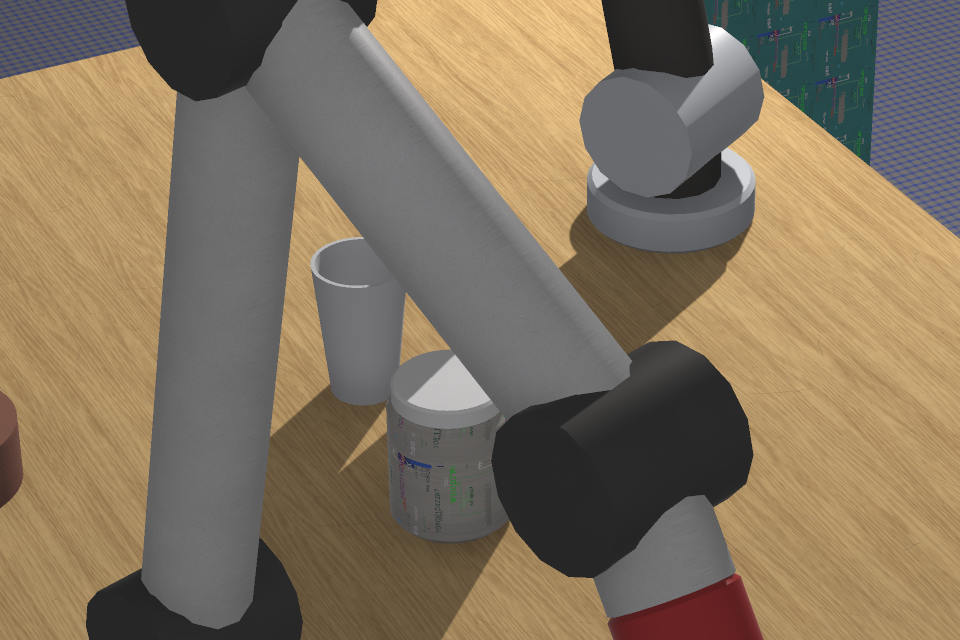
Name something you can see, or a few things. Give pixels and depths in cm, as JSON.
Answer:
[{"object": "jar", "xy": [442, 451], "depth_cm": 216.7}]

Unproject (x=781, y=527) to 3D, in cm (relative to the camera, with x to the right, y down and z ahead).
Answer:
(20.4, 14.1, 222.3)

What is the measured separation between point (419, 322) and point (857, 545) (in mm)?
415

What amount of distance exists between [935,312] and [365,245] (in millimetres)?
437

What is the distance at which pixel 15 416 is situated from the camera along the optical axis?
2.267 meters

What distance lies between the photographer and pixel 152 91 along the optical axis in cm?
276.7

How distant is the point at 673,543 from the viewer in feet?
5.098

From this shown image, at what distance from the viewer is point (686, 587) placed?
1554mm

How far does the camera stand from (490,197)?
5.206 feet

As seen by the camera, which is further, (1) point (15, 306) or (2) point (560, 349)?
(1) point (15, 306)

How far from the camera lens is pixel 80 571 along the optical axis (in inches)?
86.38

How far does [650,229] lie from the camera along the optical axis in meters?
2.517

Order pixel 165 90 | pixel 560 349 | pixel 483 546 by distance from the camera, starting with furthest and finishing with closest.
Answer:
pixel 165 90 → pixel 483 546 → pixel 560 349

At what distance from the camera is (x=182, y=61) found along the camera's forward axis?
1.608 m

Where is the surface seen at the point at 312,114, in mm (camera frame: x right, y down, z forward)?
(-81, -99, 1585)

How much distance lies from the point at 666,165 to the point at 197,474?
782 millimetres

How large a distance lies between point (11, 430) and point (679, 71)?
0.587 m

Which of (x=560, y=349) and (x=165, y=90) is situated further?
(x=165, y=90)
